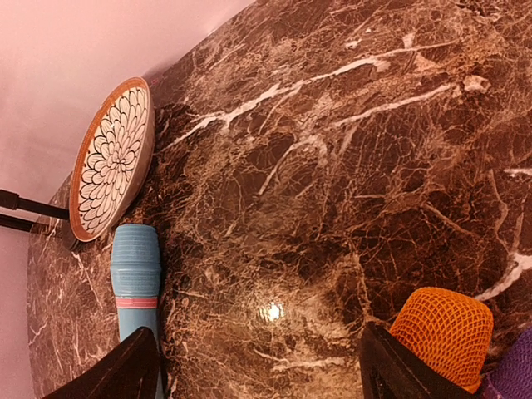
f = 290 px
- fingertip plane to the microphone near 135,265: 0.108 m
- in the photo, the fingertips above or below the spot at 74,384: above
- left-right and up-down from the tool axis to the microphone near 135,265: 0.101 m left; 0.053 m down
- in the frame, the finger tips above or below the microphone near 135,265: below
